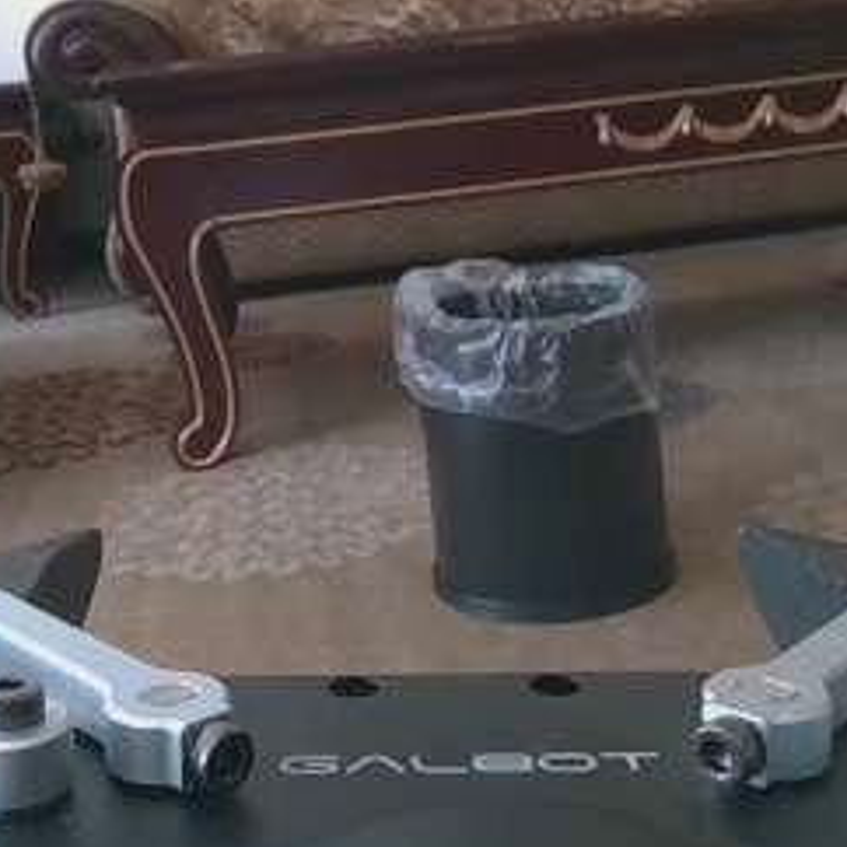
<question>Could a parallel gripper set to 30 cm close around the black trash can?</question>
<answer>Yes</answer>
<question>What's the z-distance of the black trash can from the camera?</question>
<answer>115.9 cm</answer>
